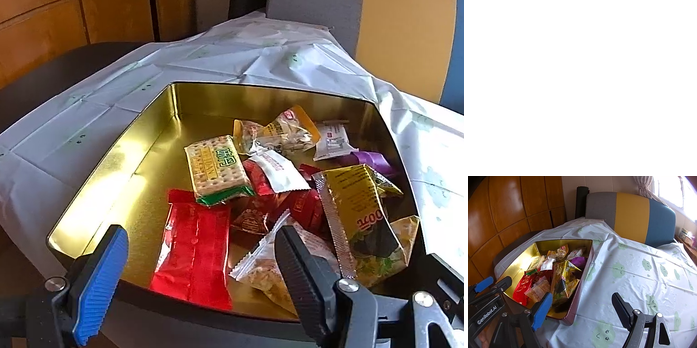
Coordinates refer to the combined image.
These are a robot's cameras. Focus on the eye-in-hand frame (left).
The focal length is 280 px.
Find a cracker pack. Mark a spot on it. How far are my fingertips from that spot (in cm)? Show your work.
Where the fingertips would meet: at (199, 226), depth ~ 13.1 cm
Cracker pack: at (214, 168), depth ~ 25.6 cm
Forward = object depth - fingertip depth = 25.6 - 13.1 = 12.5 cm
Right of the fingertips ~ 1.3 cm
Down from the fingertips ~ -2.1 cm
Straight-line distance = sqrt(forward**2 + right**2 + down**2) = sqrt(12.5**2 + 1.3**2 + (-2.1)**2) = 12.7 cm
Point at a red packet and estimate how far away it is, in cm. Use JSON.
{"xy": [194, 255], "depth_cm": 20.4}
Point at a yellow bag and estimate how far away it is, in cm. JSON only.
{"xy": [366, 223], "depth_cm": 17.2}
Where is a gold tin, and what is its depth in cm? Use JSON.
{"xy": [134, 164], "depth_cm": 30.6}
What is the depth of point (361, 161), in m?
0.227
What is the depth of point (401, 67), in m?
0.782
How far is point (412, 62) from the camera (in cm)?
74.7
